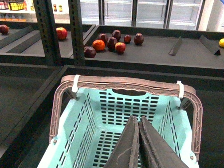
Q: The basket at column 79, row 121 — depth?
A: 475 mm.
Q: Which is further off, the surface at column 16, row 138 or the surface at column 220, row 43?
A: The surface at column 220, row 43.
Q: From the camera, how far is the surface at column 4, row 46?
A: 1383 mm.
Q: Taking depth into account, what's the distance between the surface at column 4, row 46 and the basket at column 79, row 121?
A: 1232 mm.
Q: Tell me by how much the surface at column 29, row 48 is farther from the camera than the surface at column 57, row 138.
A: 996 mm.
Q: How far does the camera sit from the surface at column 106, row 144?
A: 577 mm.
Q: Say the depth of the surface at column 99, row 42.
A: 1259 mm.
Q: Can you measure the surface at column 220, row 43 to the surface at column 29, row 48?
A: 1495 mm.
